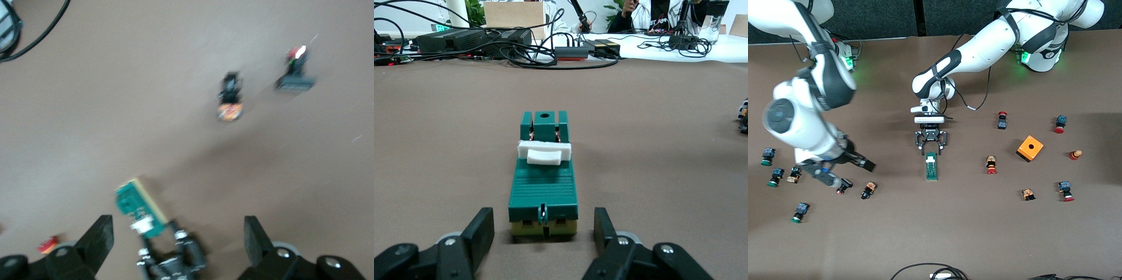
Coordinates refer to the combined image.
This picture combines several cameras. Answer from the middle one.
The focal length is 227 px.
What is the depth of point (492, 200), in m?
0.180
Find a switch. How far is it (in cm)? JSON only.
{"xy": [543, 186], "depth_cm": 15.1}
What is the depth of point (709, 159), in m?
0.227
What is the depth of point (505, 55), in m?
0.596
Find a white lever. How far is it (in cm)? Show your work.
Location: (543, 155)
Edges: (518, 151), (570, 154)
Span in pixels = sqrt((570 - 518)**2 + (154 - 151)**2) = 52 px
Real span ~ 3.8 cm
Distance from the camera = focal length * real span / span in pixels = 227 * 3.8 / 52 = 16.6 cm
